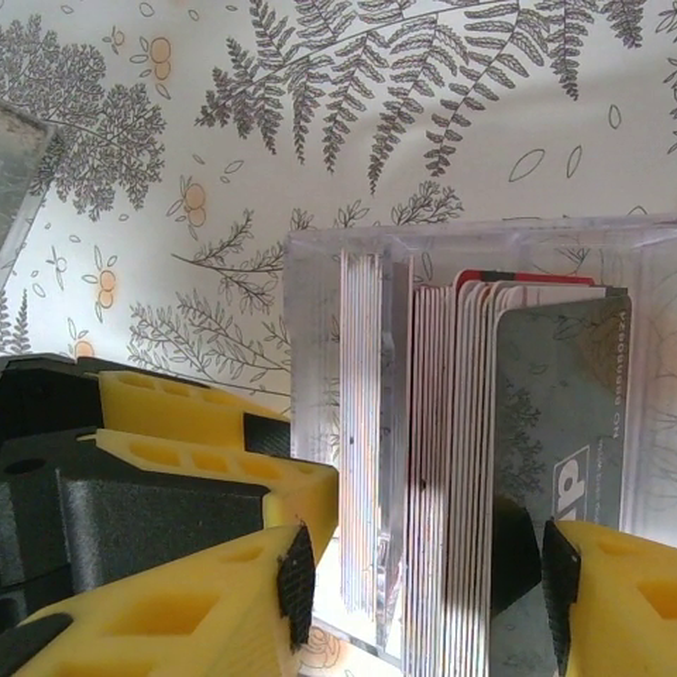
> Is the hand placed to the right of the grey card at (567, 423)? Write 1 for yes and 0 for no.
0
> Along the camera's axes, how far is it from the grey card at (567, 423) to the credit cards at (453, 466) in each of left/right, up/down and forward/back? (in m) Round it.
left by 0.02, down by 0.01, back by 0.01
